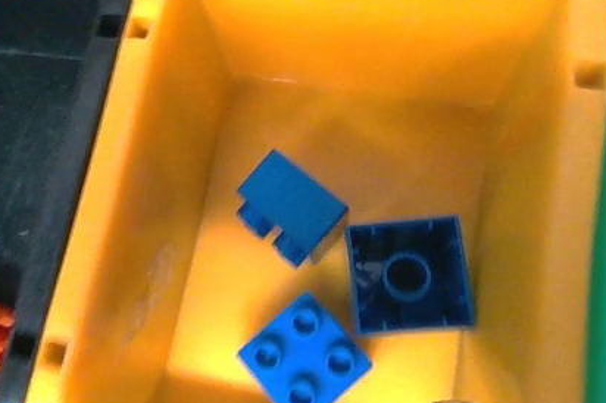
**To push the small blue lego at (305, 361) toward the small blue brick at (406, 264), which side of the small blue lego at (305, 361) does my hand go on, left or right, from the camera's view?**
left

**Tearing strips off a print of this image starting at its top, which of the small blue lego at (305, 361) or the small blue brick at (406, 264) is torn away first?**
the small blue brick

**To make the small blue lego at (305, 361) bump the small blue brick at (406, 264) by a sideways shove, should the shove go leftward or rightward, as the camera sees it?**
rightward

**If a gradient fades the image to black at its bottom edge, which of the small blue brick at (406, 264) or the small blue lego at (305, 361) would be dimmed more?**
the small blue lego

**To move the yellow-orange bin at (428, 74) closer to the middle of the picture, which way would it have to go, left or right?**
left

